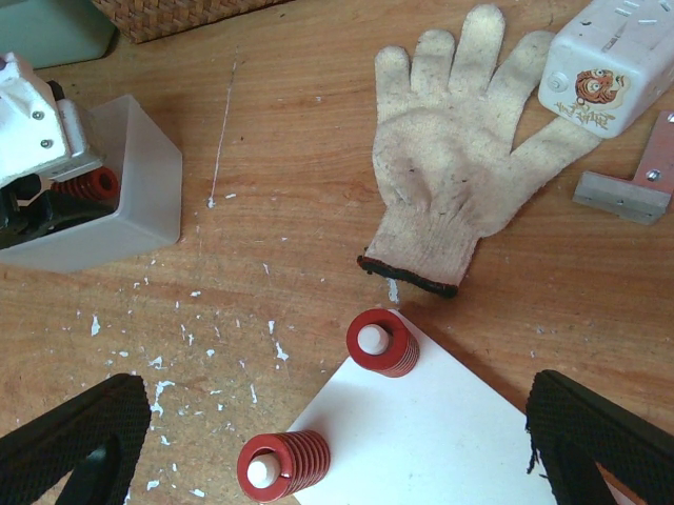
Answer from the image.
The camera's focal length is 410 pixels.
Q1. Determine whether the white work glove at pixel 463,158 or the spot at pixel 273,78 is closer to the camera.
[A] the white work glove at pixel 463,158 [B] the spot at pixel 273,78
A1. A

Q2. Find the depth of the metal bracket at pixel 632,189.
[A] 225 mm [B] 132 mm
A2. A

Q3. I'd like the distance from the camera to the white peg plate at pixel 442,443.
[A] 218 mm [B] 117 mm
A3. A

